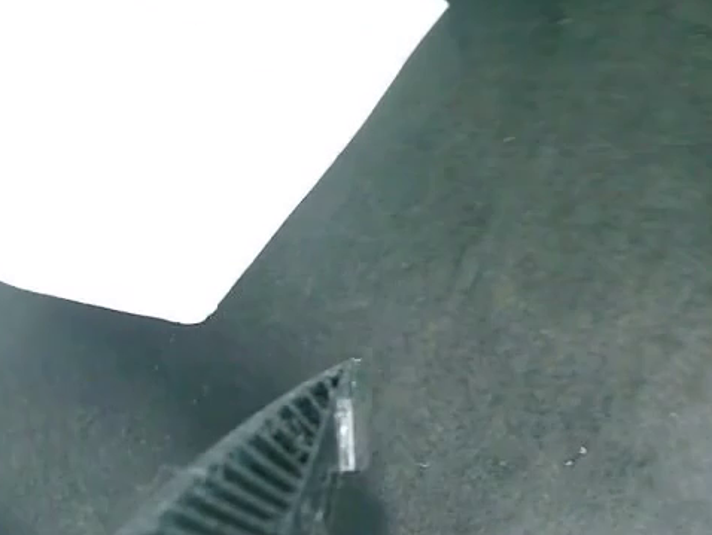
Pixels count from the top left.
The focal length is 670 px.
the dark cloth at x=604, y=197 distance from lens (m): 0.187
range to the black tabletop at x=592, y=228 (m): 0.191
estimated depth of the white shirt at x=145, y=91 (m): 0.194
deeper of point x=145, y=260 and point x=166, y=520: point x=145, y=260
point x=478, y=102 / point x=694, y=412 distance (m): 0.120
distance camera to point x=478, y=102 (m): 0.183
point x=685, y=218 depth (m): 0.187
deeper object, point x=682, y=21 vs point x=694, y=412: point x=694, y=412
